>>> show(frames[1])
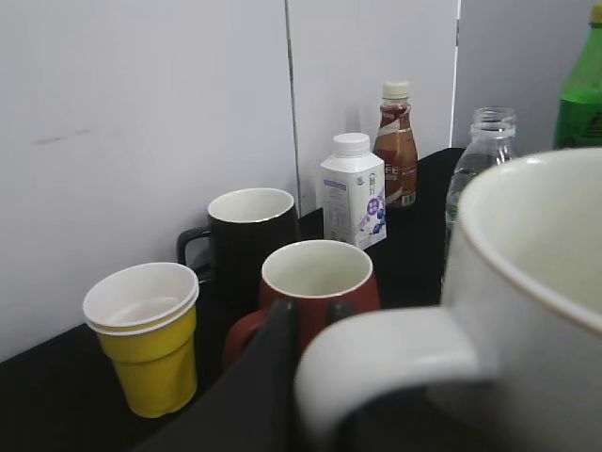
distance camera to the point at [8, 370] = 37.1 centimetres
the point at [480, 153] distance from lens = 35.2 centimetres
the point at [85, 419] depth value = 32.1 centimetres
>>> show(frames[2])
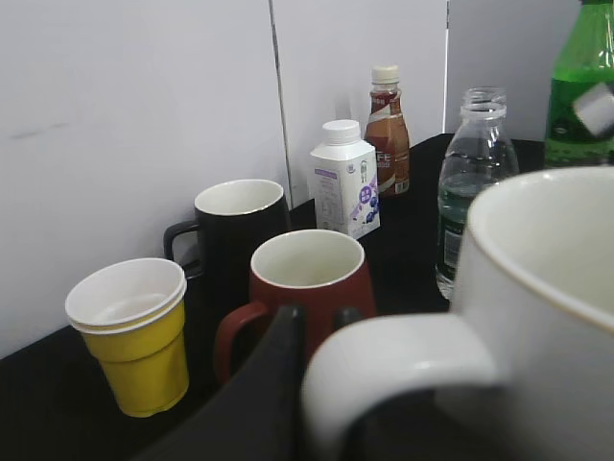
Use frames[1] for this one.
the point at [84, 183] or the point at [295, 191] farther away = the point at [295, 191]
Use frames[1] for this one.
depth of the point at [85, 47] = 38.2 centimetres
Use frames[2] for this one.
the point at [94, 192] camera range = 42.0 centimetres
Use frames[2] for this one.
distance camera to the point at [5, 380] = 36.0 centimetres
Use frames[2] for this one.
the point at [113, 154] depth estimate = 42.4 centimetres
